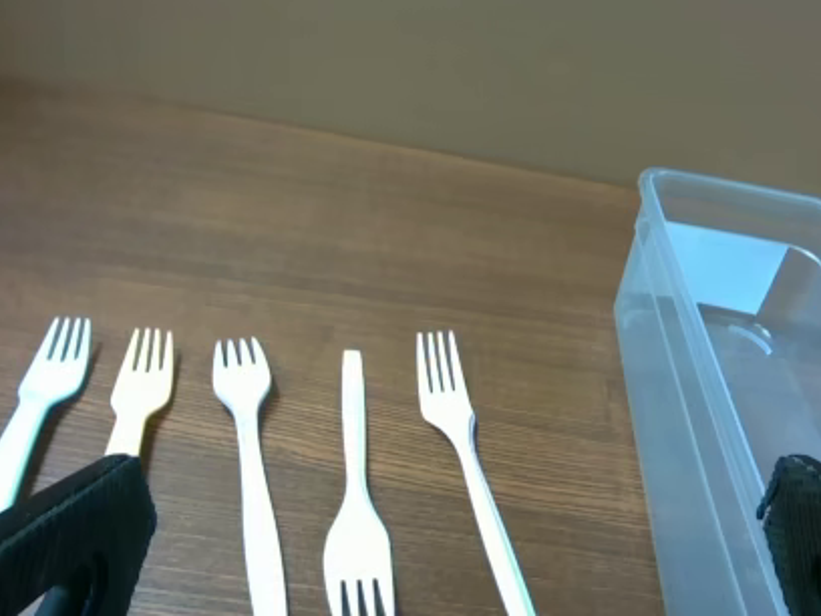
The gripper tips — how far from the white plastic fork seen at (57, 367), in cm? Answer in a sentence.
The gap is 30.0 cm.
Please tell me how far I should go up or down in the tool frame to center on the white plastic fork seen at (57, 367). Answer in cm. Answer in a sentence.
Shift 11.7 cm down.
